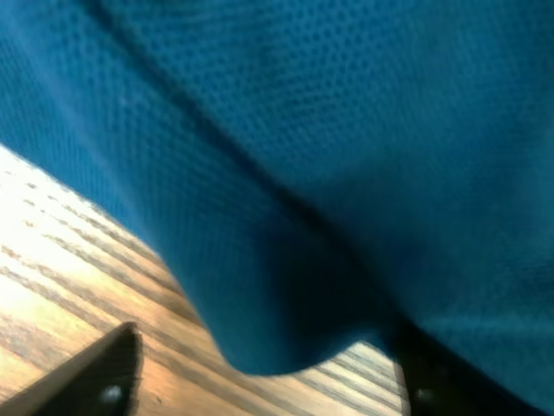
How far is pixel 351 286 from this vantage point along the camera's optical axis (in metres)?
0.101

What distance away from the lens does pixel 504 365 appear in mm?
112

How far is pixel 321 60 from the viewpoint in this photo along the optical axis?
74 millimetres

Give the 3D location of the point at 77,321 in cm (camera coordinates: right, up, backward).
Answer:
(-5.9, -3.4, -10.9)

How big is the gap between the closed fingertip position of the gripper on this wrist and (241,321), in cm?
0.9

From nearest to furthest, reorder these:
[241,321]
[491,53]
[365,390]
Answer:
[491,53] → [241,321] → [365,390]

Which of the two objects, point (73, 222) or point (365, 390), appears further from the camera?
point (365, 390)

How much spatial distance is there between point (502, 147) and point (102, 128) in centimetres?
8.7

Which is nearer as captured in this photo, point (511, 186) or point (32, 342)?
point (511, 186)

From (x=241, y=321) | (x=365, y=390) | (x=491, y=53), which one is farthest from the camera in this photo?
(x=365, y=390)

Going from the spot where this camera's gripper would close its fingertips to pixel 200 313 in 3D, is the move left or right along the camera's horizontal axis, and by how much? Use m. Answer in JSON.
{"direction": "left", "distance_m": 0.018}

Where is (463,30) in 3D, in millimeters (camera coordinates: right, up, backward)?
(37, 36, -75)

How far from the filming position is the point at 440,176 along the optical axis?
8.9cm

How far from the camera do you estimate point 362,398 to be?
0.123 m

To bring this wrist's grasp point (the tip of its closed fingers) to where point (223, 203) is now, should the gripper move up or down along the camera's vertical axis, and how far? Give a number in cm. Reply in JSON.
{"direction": "up", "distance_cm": 3.5}

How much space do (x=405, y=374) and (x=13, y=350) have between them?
116 mm

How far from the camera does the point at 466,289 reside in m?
0.101

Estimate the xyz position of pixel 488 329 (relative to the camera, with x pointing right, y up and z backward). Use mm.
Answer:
(60, -34, -105)

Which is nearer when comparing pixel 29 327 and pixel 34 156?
pixel 34 156

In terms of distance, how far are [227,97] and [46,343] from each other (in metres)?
0.096

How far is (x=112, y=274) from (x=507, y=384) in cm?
12.3

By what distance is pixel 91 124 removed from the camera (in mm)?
73

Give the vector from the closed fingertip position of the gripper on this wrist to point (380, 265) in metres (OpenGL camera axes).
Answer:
(0.030, 0.019, -0.004)

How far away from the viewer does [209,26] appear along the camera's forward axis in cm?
6.9

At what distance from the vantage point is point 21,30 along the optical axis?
0.068 meters
